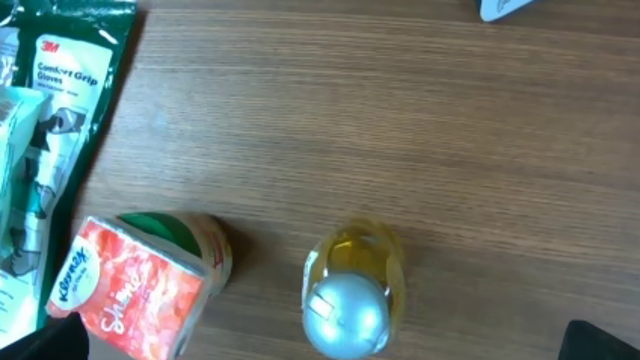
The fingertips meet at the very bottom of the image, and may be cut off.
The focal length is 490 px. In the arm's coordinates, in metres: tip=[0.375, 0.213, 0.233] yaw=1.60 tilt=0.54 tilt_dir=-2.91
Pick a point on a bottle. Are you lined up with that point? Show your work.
Bottle: pixel (352, 294)
Where the gripper would land: (350, 284)
Error right in the picture ≈ 0.001 m
Error up in the picture ≈ -0.003 m
Picture right, in the arm's axes = (cos(yaw), sin(yaw)) = (cos(1.60), sin(1.60)) = (-0.029, 1.000)
Picture up, in the arm's axes = (-sin(yaw), cos(yaw)) = (-1.000, -0.029)
Move = error right × picture right + error up × picture up = 0.001 × (-0.029, 1.000) + (-0.003) × (-1.000, -0.029) = (0.003, 0.001) m
Goal = tip + move = (0.375, 0.213) + (0.003, 0.001) = (0.378, 0.214) m
Length of the move = √(0.003² + 0.001²) = 0.003 m
Lined up (within 0.02 m)? 0.003 < 0.02, so yes
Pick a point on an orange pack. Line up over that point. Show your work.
Orange pack: pixel (135, 285)
Where the gripper would land: (350, 284)
Error right in the picture ≈ -0.110 m
Error up in the picture ≈ -0.010 m
Picture right, in the arm's axes = (cos(yaw), sin(yaw)) = (cos(1.60), sin(1.60)) = (-0.029, 1.000)
Picture up, in the arm's axes = (-sin(yaw), cos(yaw)) = (-1.000, -0.029)
Move = error right × picture right + error up × picture up = -0.110 × (-0.029, 1.000) + (-0.010) × (-1.000, -0.029) = (0.013, -0.110) m
Goal = tip + move = (0.375, 0.213) + (0.013, -0.110) = (0.388, 0.103) m
Length of the move = √(0.013² + (-0.110)²) = 0.111 m
Lined up before the move (within 0.02 m)? 0.111 ≥ 0.02, so no
